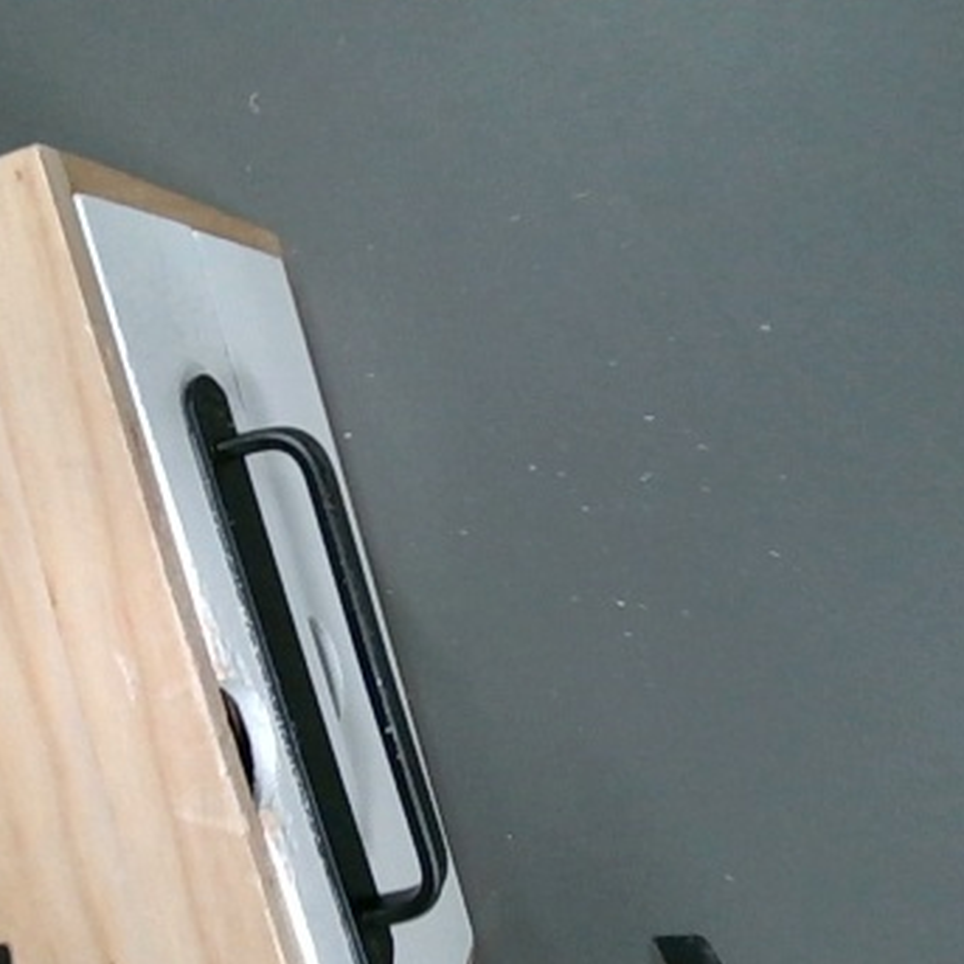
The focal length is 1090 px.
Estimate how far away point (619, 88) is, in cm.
44.2
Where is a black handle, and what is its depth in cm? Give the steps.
Pixel: (223, 448)
Edge pixels: (257, 430), (404, 920)
Span in pixels = √((404 - 257)² + (920 - 430)²) = 512 px
True span ≈ 16.7 cm
Depth = focal length · true span / span in pixels = 1090 · 16.7 / 512 = 35.6 cm
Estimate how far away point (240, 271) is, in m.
0.414
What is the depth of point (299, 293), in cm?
48.5
